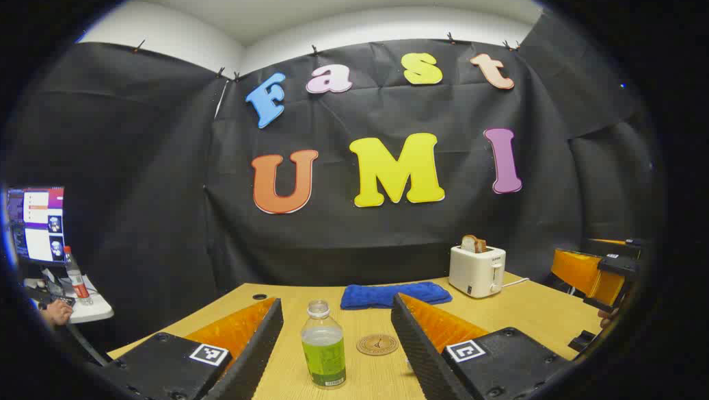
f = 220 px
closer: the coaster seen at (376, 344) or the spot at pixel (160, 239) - The coaster seen at (376, 344)
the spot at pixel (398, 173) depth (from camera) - 77.8 centimeters
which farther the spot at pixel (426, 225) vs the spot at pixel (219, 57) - The spot at pixel (219, 57)
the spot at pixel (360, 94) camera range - 85.2 centimeters
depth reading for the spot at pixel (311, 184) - 81.6 centimeters
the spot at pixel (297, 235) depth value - 78.5 centimeters
